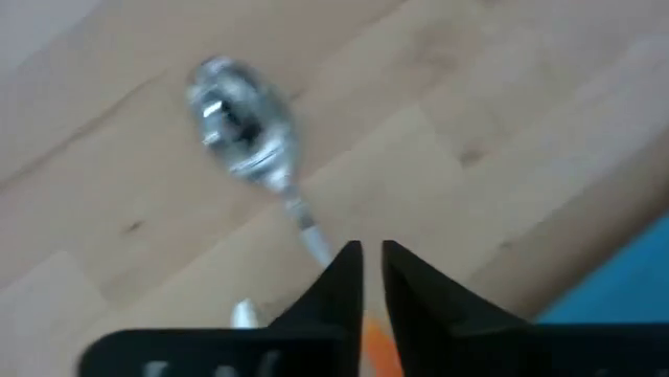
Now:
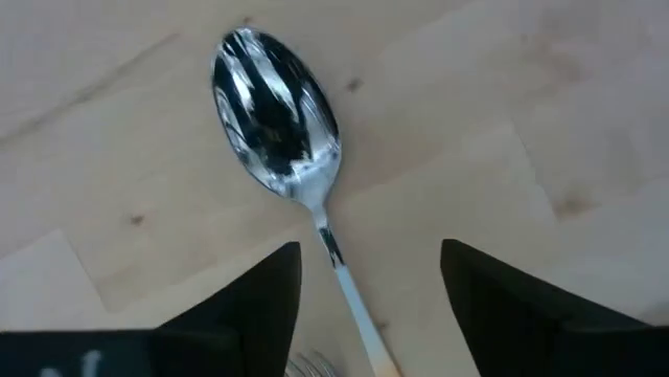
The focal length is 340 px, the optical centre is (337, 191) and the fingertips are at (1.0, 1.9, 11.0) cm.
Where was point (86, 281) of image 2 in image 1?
[88, 290]
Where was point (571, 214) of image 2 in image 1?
[472, 161]
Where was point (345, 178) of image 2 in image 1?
[303, 162]
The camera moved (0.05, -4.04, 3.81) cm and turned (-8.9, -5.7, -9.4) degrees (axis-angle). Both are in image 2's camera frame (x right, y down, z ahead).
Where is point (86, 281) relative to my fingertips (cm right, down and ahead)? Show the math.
Match in image 1: (88, 290)
Lens distortion: small
Corrected for the turn = (88, 290) rotated by (8.9, 5.7, 9.4) degrees = (134, 195)
Parallax in y = 195 - 281 = -86 px
Pixels from centre = 195 - 191 = 4 px
Depth = (focal length * move down - pixels from centre * move ahead) / parallax = (340 * (-4.04) - 4 * 3.81) / (-86) = (-1373.6 - 15.24) / (-86) = -1388.84 / (-86) = 16.1 cm
Right of the camera = (x - centre x) * depth / focal length = (86 - 337) * 16.1 / 340 = -11.9 cm
Down from the camera = (y - centre y) * depth / focal length = (281 - 191) * 16.1 / 340 = 4.3 cm
Offset = (right, down, depth) - fingertips = (-11.9, 4.3, 16.1) - (1.0, 1.9, 11.0) = (-12.9, 2.4, 5.1) cm
Between the fingers? no
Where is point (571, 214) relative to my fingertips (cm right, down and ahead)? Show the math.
Match in image 1: (472, 161)
Lens distortion: small
Corrected for the turn = (472, 161) rotated by (8.9, 5.7, 9.4) degrees = (524, 131)
Parallax in y = 131 - 214 = -83 px
Pixels from centre = 131 - 191 = -60 px
Depth = (focal length * move down - pixels from centre * move ahead) / parallax = (340 * (-4.04) - (-60) * 3.81) / (-83) = (-1373.6 - (-228.6)) / (-83) = -1145 / (-83) = 13.8 cm
Right of the camera: about 9.7 cm
Down from the camera: about 0.9 cm
Offset = (right, down, depth) - fingertips = (9.7, 0.9, 13.8) - (1.0, 1.9, 11.0) = (8.7, -1.0, 2.8) cm
Between the fingers? no
